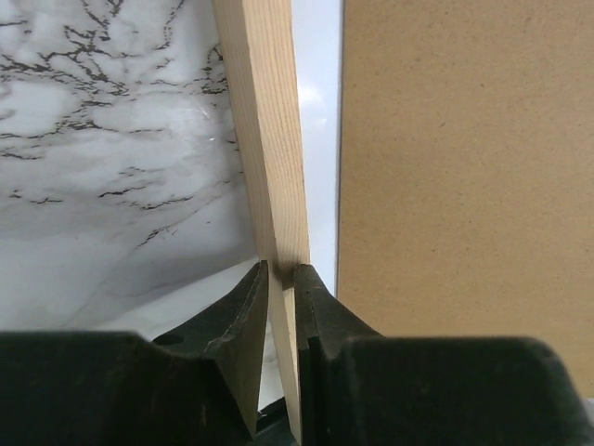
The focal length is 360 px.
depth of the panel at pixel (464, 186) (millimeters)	187
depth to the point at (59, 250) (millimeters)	114
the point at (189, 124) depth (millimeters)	118
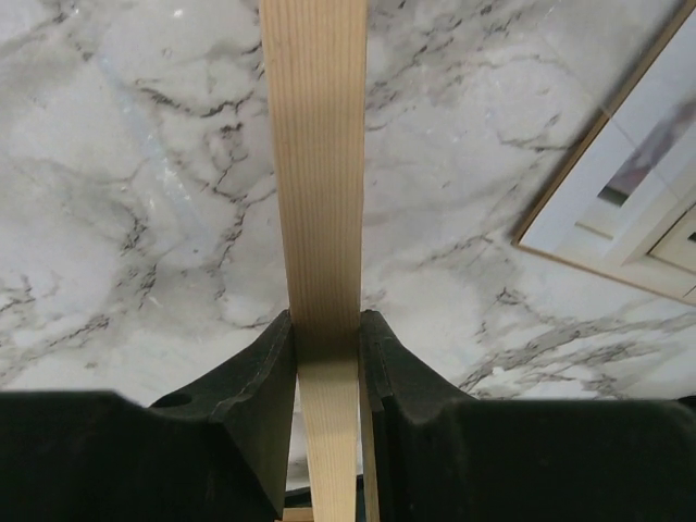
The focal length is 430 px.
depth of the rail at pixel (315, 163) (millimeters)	93
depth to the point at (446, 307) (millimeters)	186
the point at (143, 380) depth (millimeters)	197
